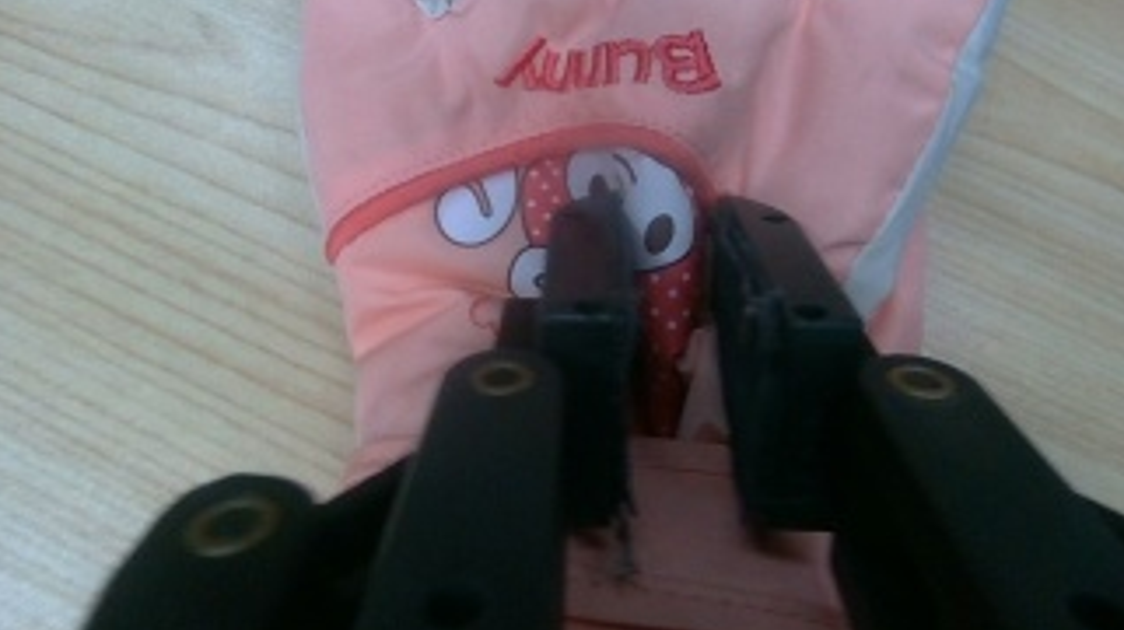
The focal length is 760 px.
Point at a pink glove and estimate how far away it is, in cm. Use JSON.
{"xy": [639, 19], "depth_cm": 9.9}
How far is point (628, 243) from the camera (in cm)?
9.2
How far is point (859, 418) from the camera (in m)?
0.07
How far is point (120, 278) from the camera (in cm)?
12.0
